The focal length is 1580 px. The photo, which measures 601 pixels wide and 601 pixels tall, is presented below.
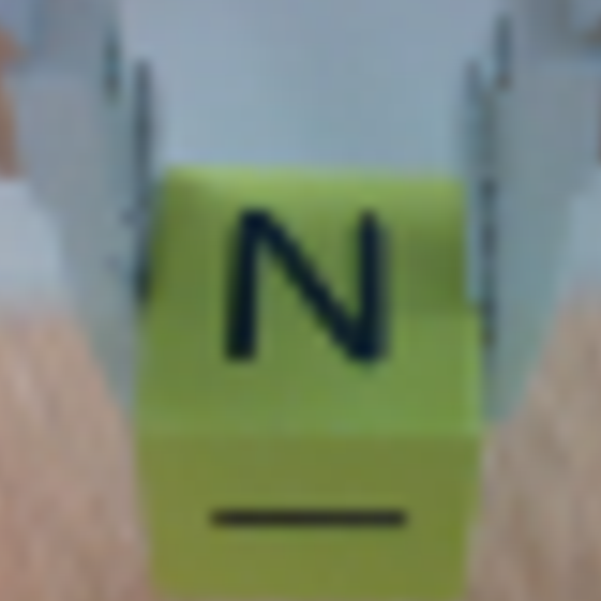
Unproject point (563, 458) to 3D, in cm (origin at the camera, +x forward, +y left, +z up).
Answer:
(19.9, -3.3, -2.0)

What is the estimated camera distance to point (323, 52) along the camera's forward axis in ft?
0.727

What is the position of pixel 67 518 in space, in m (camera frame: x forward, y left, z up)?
(0.198, 0.029, -0.027)

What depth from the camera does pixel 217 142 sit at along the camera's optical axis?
8.94 inches

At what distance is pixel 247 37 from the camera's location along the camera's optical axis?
0.219 m

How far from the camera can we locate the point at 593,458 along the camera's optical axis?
19.9cm

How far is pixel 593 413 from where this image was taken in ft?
0.662

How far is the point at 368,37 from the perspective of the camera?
0.221 metres

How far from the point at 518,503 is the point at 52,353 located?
0.207ft

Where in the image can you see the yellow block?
(323, 383)

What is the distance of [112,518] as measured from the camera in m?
0.198

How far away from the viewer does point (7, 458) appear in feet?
0.660
